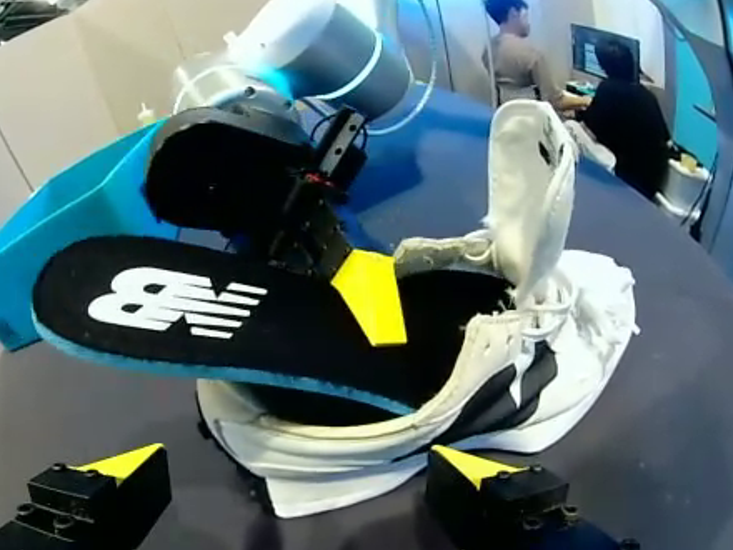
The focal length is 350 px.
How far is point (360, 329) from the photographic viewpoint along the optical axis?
5.57 inches

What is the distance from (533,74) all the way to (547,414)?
1874mm

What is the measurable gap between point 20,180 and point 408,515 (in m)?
2.647

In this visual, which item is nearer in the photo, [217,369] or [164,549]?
[217,369]

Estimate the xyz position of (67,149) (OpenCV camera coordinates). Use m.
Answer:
(-1.966, -0.970, 1.663)

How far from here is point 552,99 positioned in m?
1.515

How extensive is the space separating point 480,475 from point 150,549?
212mm

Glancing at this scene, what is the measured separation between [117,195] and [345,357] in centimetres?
30.7

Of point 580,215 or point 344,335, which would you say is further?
point 580,215

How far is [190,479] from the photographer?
184 millimetres

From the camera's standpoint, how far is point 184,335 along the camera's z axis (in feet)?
0.287

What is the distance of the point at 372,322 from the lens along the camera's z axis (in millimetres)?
142

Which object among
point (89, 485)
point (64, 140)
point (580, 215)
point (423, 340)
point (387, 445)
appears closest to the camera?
point (89, 485)

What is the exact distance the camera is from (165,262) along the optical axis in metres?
0.106

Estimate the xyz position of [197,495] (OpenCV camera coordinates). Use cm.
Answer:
(-10.4, 14.1, 17.4)

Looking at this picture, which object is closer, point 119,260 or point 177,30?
point 119,260

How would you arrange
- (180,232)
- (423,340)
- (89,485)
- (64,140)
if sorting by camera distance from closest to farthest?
(89,485), (423,340), (180,232), (64,140)

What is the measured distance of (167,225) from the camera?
1.314 feet

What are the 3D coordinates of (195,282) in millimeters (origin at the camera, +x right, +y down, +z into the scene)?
(-56, 2, 107)

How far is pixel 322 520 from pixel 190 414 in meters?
0.130

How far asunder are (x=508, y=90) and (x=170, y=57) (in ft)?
6.781

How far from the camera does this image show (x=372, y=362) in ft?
0.429

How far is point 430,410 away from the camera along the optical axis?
0.430 feet
